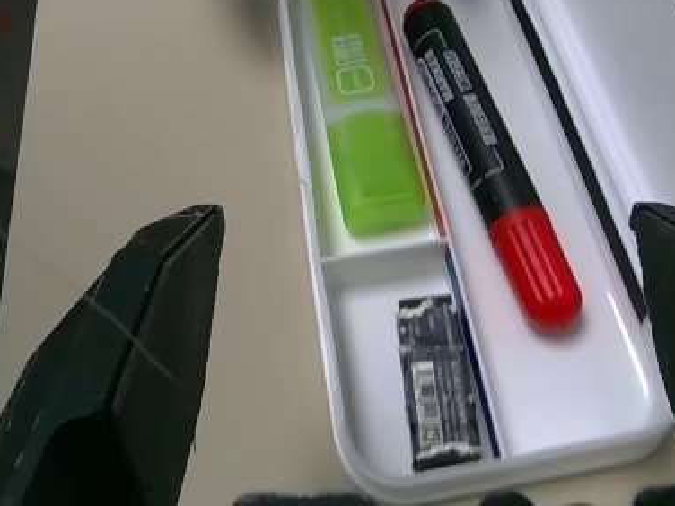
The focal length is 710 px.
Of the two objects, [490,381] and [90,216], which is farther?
[90,216]

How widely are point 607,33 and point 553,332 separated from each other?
9.3 cm

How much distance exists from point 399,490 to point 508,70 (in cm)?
13.9

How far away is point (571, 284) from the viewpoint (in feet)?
0.61

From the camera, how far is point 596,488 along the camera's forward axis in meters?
0.17

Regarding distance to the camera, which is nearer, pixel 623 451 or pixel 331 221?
pixel 623 451

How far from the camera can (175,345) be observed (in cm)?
9.8

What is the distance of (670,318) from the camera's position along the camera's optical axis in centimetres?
10.5

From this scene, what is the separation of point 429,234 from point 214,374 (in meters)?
0.07

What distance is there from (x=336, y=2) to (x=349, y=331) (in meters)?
0.12

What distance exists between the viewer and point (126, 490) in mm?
86

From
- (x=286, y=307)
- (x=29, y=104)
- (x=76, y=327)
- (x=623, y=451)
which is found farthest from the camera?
(x=29, y=104)

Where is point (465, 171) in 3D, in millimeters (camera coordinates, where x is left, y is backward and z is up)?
(-38, -208, 24)

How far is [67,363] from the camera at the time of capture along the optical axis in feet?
0.27

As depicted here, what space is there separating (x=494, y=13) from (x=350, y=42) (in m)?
0.06

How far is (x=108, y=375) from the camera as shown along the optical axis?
0.267 ft

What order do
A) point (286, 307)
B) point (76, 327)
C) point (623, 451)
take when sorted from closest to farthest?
point (76, 327) < point (623, 451) < point (286, 307)

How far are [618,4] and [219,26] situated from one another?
0.459 feet

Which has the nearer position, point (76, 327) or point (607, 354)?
point (76, 327)

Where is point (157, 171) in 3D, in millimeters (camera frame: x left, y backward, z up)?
(57, -228, 26)

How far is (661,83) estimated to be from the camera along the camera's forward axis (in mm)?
186

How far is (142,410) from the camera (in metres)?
0.09

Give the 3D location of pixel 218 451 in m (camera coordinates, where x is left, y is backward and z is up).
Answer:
(0.030, -0.184, -0.050)
